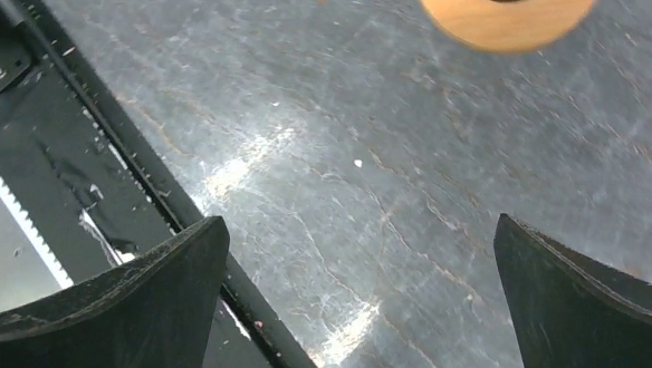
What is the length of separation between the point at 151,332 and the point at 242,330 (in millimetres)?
384

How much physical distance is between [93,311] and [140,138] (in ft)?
1.476

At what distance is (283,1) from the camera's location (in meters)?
0.470

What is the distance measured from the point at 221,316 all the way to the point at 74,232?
17.4 centimetres

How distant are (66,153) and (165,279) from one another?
1.526ft

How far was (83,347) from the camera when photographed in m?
0.078

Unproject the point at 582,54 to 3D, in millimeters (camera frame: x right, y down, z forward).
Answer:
(231, -117, 410)

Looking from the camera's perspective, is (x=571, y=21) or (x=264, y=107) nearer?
(x=571, y=21)

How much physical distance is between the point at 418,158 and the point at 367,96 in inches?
2.98

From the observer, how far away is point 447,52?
0.435 metres

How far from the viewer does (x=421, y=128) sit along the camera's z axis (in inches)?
17.27

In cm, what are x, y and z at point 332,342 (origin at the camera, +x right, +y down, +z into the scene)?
(0.7, 14.7, 45.1)

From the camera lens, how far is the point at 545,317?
107 mm

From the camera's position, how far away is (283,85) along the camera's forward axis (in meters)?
0.467

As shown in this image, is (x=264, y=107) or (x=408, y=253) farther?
(x=264, y=107)

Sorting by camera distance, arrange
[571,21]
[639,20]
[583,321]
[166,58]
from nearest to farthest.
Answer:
1. [583,321]
2. [571,21]
3. [639,20]
4. [166,58]

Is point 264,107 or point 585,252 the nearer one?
point 585,252

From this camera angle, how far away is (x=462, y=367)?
16.74 inches

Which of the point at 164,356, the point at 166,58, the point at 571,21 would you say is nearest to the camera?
the point at 164,356

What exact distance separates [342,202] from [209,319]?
1.050ft

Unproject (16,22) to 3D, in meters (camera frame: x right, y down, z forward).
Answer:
(-0.324, -0.170, 0.526)

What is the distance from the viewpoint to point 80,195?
0.506m

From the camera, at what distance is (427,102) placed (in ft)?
1.437
